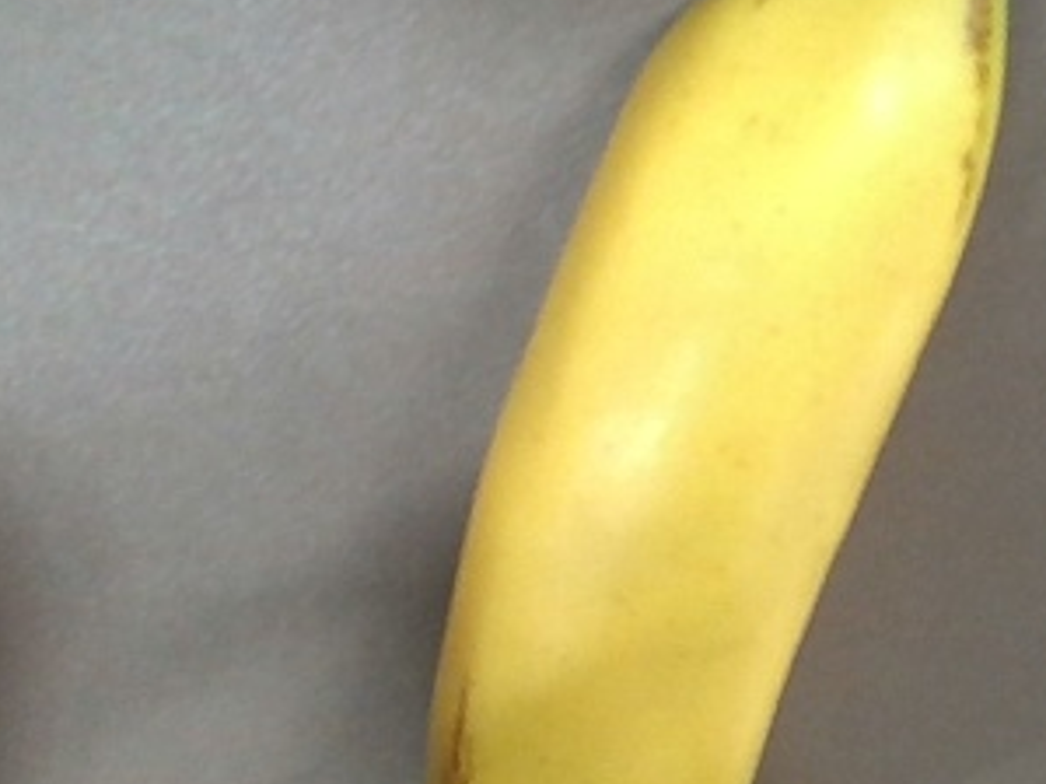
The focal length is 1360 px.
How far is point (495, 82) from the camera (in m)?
0.15
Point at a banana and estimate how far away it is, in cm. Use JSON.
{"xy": [757, 267], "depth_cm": 11.9}
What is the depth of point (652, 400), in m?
0.12
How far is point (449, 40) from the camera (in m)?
0.15
